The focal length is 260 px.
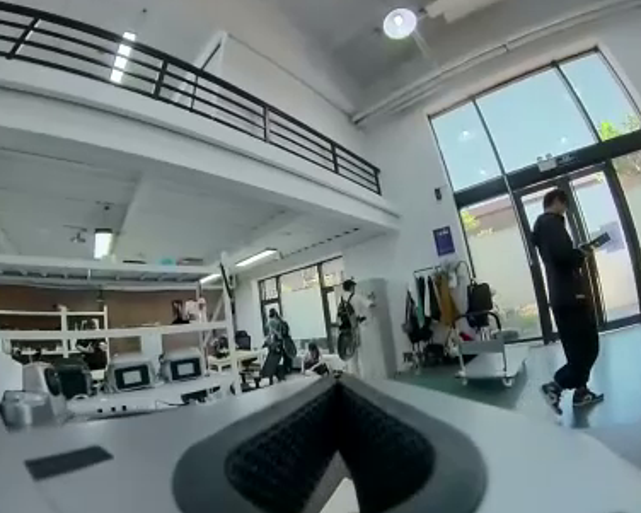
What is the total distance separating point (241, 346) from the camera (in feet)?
18.598

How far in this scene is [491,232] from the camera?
11.985 feet

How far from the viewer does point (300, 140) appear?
3.448 m

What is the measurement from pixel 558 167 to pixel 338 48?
446.9 centimetres

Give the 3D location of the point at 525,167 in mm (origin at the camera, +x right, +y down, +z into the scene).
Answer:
(3292, -1407, 3256)

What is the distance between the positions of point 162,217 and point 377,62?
495.9cm

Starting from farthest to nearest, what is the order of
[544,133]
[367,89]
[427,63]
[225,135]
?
1. [367,89]
2. [427,63]
3. [544,133]
4. [225,135]

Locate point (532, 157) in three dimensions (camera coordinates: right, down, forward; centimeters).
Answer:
(341.6, -157.9, 318.9)

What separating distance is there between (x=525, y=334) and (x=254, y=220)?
458.4 centimetres

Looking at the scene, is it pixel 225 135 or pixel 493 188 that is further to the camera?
pixel 493 188

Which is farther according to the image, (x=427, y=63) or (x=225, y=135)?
(x=427, y=63)

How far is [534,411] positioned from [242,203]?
3.870m

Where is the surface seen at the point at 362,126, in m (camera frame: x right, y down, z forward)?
(0.877, -2.793, 5.074)

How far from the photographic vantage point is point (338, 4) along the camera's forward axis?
127.94 inches

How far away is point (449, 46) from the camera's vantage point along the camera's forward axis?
355.9 centimetres

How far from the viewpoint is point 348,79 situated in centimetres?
474.5

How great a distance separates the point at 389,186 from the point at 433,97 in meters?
1.960

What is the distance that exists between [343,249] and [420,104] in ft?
10.887

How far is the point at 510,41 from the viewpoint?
2.758m

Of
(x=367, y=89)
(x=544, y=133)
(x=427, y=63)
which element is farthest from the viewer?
(x=367, y=89)

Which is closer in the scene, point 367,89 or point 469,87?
point 469,87

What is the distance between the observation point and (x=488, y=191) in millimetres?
3676

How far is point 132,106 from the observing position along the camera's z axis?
1510 mm
